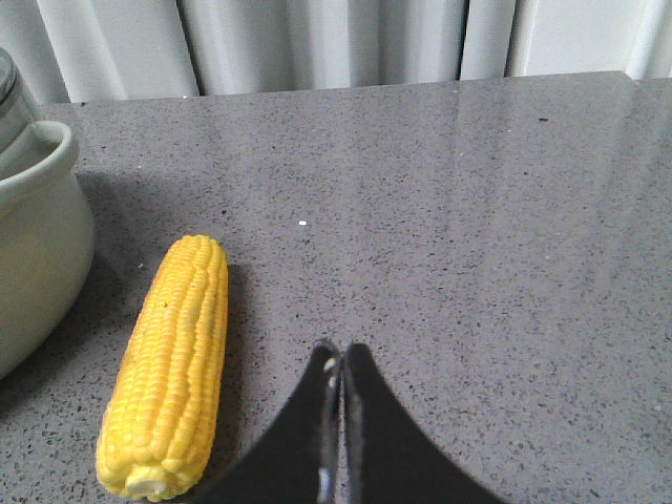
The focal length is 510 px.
forward fingertip travel left to the corn seen at (168, 366)	0.106 meters
lateral move to align with the corn seen at (168, 366)	left 0.079 meters
